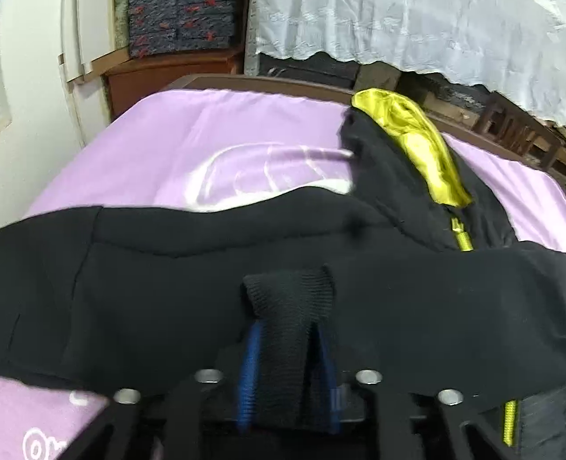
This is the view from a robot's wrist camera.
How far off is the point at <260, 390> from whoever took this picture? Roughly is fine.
It's 10 centimetres away.

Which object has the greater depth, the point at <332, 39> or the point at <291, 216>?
Probably the point at <332, 39>.

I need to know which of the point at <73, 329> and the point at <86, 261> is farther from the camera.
The point at <86, 261> is more distant.

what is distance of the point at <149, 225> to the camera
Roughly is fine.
The point at <149, 225> sits about 15 centimetres away.

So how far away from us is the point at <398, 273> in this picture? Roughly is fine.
Around 15 centimetres.

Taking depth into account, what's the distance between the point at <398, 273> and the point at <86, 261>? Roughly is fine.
Just about 18 centimetres.

